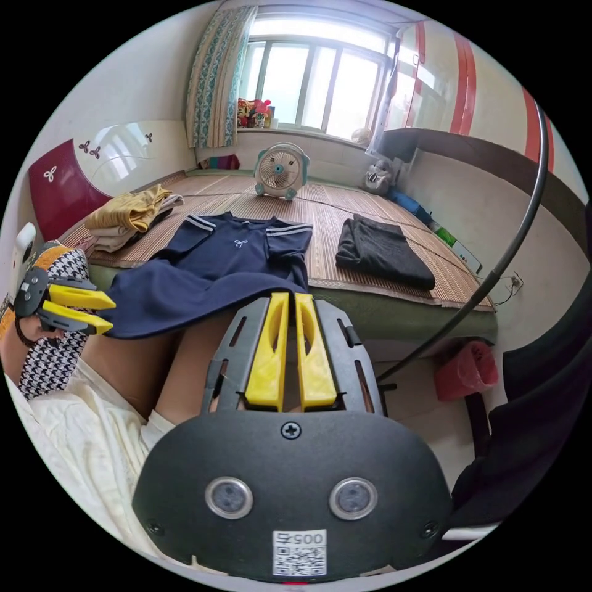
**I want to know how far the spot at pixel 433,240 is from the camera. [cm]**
93.6cm.

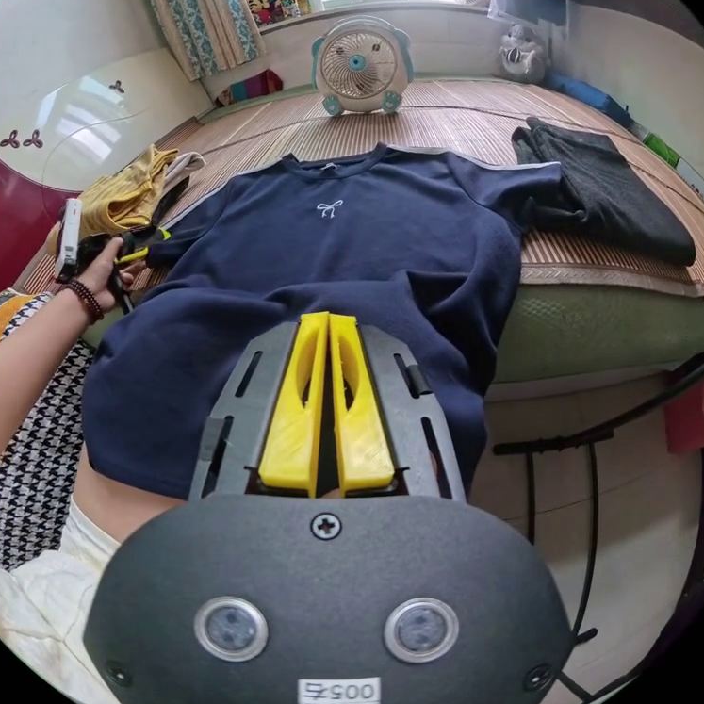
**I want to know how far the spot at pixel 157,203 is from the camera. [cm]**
47.3cm.

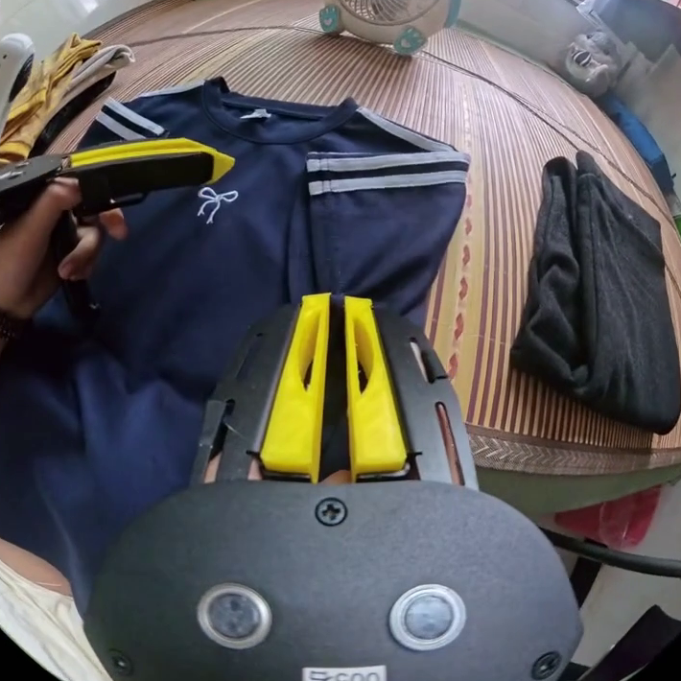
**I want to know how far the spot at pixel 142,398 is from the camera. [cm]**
19.7cm.

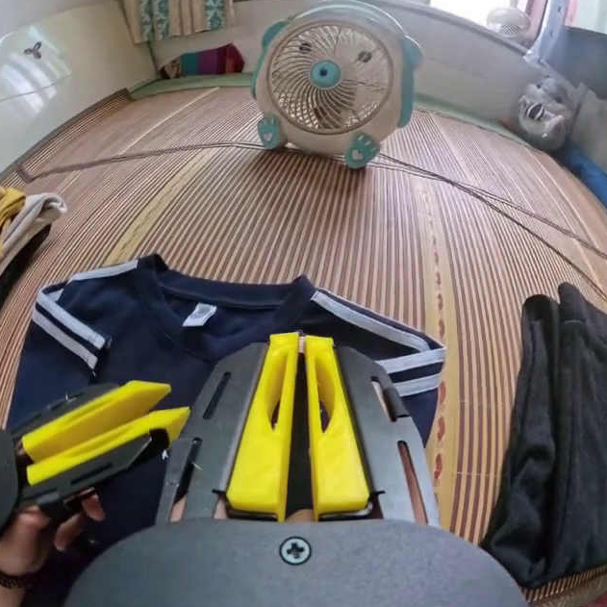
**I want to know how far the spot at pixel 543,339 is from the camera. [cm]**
27.5cm.

